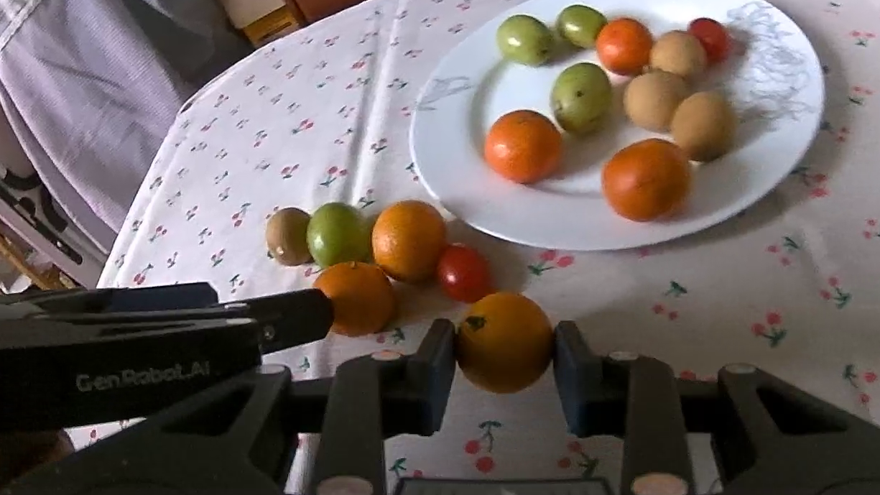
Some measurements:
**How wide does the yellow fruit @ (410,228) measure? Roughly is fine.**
0.03 m

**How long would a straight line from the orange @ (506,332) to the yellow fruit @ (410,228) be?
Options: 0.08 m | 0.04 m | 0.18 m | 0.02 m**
0.08 m

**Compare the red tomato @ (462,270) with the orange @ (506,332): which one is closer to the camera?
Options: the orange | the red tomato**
the orange

